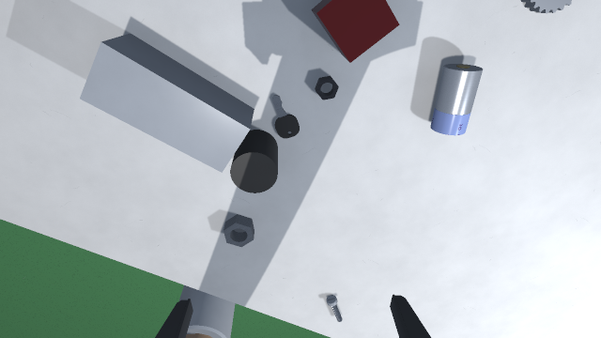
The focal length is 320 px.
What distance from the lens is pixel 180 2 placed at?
0.890 feet

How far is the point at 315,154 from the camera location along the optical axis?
0.35 meters

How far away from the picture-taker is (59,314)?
1331 mm

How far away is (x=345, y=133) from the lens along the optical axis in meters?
0.34

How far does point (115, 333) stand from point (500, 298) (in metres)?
1.54

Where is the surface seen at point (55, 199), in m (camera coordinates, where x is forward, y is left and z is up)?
(0.357, 0.271, -0.034)

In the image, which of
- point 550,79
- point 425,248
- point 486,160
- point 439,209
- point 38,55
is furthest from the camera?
point 425,248

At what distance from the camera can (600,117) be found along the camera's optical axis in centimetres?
34.7

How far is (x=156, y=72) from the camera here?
0.25 m

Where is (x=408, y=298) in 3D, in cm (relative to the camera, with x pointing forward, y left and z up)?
(47.3, -15.8, -18.9)

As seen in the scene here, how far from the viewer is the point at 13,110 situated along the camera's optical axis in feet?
1.01

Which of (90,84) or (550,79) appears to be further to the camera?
(550,79)

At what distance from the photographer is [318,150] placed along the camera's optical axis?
13.65 inches

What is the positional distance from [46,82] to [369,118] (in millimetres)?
308

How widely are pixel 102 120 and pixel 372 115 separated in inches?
10.57

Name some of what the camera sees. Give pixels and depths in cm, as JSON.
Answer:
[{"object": "block", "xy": [166, 100], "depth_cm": 25.8}, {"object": "bolt", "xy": [332, 301], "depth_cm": 44.8}, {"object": "battery", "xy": [455, 99], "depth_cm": 29.4}, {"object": "cylinder", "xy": [255, 162], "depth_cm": 29.0}, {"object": "key", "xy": [285, 120], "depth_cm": 32.5}, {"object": "nut", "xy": [329, 94], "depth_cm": 31.0}]

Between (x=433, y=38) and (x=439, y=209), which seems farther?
(x=439, y=209)

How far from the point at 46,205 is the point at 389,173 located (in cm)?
38.6
